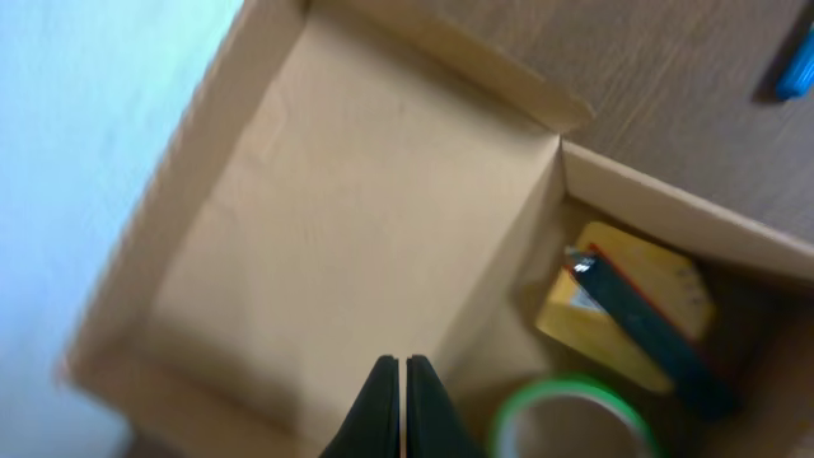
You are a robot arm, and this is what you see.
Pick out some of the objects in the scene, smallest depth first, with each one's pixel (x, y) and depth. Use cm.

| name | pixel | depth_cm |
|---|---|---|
| cardboard box | [346, 185] | 19.1 |
| yellow box | [669, 280] | 24.1 |
| green tape roll | [575, 416] | 26.3 |

